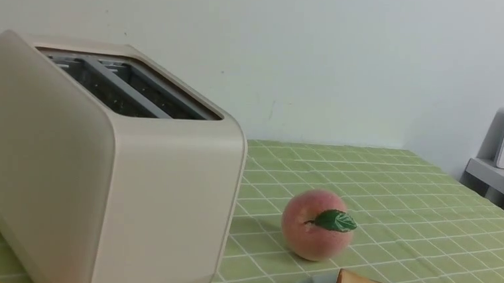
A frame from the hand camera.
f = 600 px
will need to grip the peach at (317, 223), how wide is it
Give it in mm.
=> approximately 72 mm
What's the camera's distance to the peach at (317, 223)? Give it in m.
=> approximately 0.625 m
